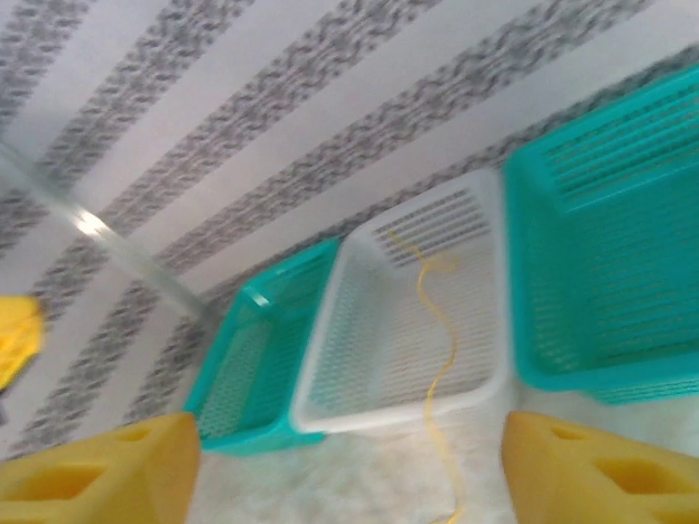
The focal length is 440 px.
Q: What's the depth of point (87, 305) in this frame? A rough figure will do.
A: approximately 84 cm
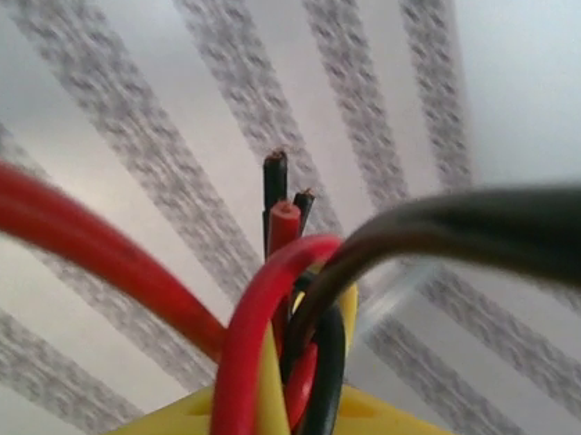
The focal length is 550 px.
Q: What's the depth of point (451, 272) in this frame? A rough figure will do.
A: approximately 98 cm
